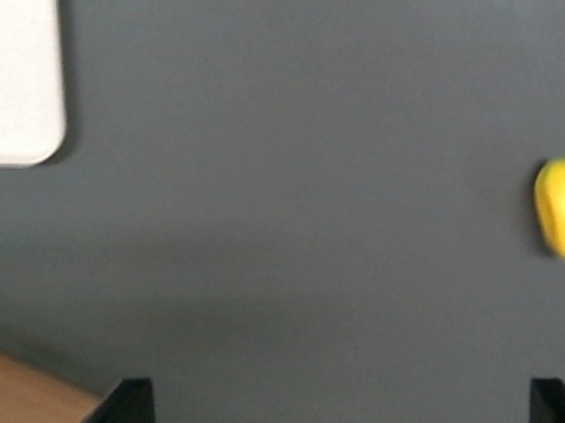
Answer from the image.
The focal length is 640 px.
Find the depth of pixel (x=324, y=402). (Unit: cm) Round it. ~60 centimeters.
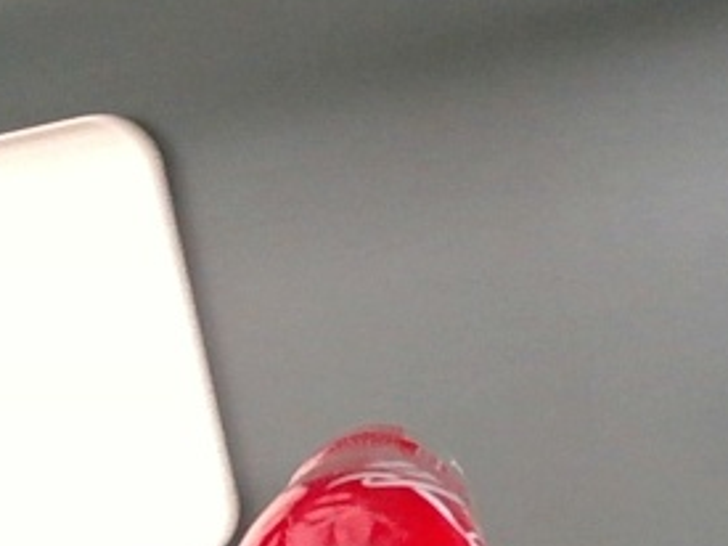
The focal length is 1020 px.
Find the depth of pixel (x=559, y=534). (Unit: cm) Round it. ~58 centimeters.
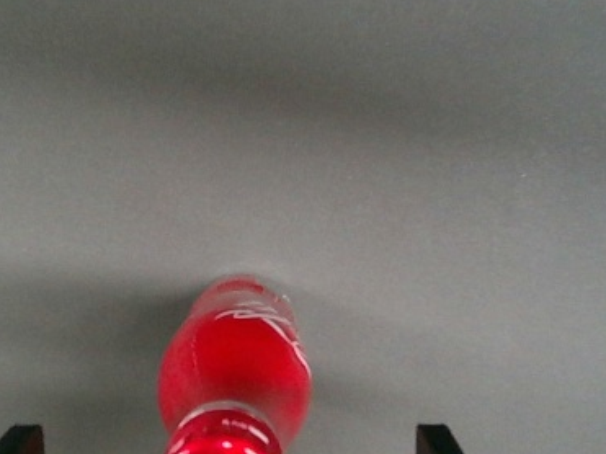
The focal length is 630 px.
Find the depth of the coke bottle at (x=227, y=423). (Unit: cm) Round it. ~13 centimeters.
